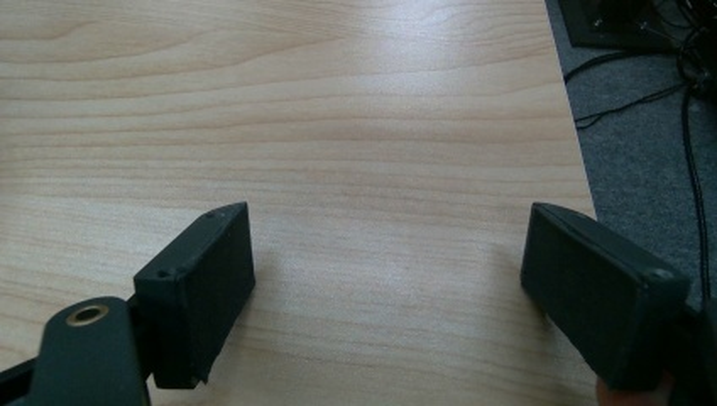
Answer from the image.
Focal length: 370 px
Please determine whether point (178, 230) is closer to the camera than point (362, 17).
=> Yes
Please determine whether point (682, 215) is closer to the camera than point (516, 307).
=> No
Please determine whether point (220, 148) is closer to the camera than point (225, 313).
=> No
